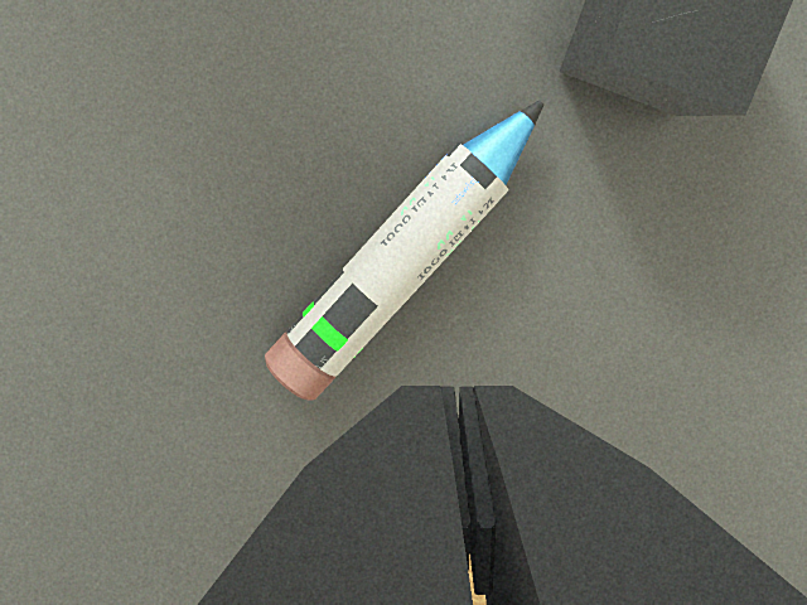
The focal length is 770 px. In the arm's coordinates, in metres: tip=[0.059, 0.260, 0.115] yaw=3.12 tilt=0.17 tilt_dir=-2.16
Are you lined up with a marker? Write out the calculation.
Marker: pixel (400, 257)
Spot straight below the gripper: (405, 293)
Error right in the picture ≈ -0.001 m
Error up in the picture ≈ 0.009 m
Picture right, in the arm's axes = (cos(yaw), sin(yaw)) = (cos(3.12), sin(3.12)) = (-1.000, 0.022)
Picture up, in the arm's axes = (-sin(yaw), cos(yaw)) = (-0.022, -1.000)
Move = error right × picture right + error up × picture up = -0.001 × (-1.000, 0.022) + 0.009 × (-0.022, -1.000) = (0.001, -0.009) m
New position = tip + move = (0.059, 0.260) + (0.001, -0.009) = (0.060, 0.251) m
Distance to move = √(0.001² + (-0.009)²) = 0.009 m
Lined up (within 0.02 m)? 0.009 < 0.02, so yes
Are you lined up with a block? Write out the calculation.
Block: pixel (677, 51)
Spot straight below the gripper: (405, 293)
Error right in the picture ≈ 0.054 m
Error up in the picture ≈ 0.053 m
Picture right, in the arm's axes = (cos(yaw), sin(yaw)) = (cos(3.12), sin(3.12)) = (-1.000, 0.022)
Picture up, in the arm's axes = (-sin(yaw), cos(yaw)) = (-0.022, -1.000)
Move = error right × picture right + error up × picture up = 0.054 × (-1.000, 0.022) + 0.053 × (-0.022, -1.000) = (-0.055, -0.052) m
New position = tip + move = (0.059, 0.260) + (-0.055, -0.052) = (0.004, 0.208) m
Distance to move = √((-0.055)² + (-0.052)²) = 0.076 m
Lined up (within 0.02 m)? 0.076 ≥ 0.02, so no
